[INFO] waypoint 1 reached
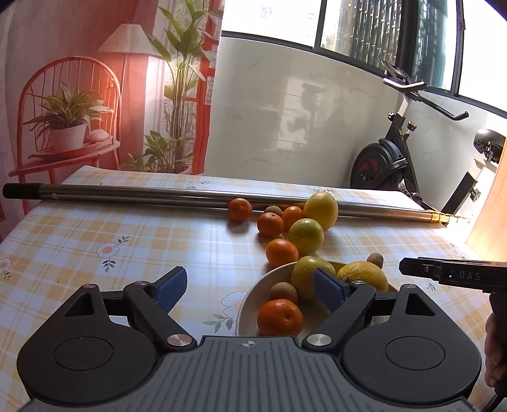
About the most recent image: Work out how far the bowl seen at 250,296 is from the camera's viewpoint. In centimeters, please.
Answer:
20.2
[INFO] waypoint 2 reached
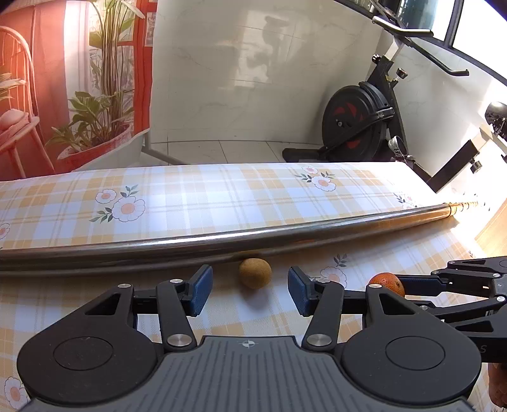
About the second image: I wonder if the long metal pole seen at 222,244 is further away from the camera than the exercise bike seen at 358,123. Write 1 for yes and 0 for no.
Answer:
0
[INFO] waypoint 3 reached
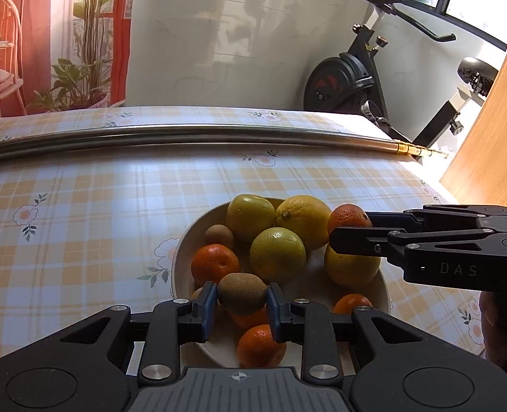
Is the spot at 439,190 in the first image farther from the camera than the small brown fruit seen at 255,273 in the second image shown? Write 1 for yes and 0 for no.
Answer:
1
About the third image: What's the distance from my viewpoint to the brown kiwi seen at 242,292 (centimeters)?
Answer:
13.8
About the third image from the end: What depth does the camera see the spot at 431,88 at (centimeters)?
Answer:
105.4
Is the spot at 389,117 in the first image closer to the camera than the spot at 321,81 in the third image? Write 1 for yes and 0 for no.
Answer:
1
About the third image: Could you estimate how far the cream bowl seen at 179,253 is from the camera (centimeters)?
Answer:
21.7
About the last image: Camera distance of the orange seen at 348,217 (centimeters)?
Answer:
19.5
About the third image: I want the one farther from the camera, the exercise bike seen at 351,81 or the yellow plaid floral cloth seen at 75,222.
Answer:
exercise bike
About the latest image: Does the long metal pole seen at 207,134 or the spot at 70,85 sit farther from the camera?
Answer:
spot at 70,85
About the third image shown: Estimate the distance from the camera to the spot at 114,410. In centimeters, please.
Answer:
4.1
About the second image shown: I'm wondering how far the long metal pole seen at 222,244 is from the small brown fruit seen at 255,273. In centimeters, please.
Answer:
3.7
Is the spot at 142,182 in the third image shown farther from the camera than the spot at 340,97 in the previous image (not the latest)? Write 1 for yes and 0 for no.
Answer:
0
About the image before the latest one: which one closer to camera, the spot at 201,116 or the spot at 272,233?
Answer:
spot at 272,233
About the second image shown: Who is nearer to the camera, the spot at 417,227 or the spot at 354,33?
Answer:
spot at 417,227
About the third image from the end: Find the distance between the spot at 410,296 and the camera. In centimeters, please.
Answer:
7.7
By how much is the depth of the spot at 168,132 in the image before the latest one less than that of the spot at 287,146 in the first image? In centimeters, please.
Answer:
28.7
